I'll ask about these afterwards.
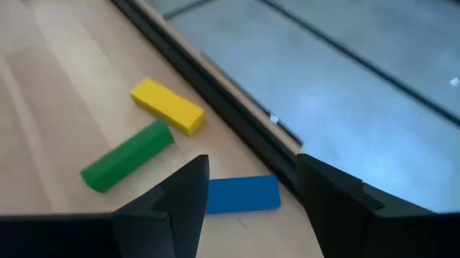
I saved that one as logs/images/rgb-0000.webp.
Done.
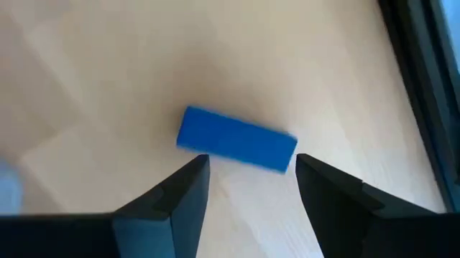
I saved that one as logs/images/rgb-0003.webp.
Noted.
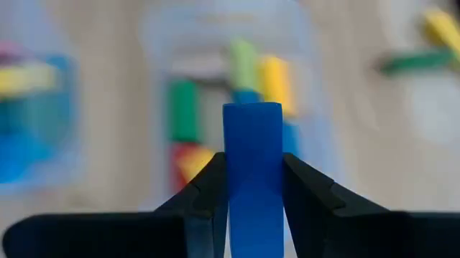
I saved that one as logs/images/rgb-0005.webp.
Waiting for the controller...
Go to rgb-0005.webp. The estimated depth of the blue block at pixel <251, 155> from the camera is 95 millimetres.
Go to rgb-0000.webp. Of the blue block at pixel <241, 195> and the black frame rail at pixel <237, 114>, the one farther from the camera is the black frame rail.
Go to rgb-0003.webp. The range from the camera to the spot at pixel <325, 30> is 147 millimetres.
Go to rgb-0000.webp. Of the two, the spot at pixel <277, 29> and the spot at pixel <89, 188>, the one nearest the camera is the spot at pixel <89, 188>.
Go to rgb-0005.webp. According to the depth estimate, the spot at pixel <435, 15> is 282 millimetres from the camera.
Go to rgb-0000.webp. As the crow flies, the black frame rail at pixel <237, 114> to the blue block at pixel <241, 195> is 78 millimetres.
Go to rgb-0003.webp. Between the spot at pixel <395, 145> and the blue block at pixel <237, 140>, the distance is 123 millimetres.
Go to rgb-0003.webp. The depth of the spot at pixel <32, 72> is 131 millimetres.
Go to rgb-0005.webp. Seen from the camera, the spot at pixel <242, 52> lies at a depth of 241 millimetres.
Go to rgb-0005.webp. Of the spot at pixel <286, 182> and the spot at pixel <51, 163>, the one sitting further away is the spot at pixel <51, 163>.
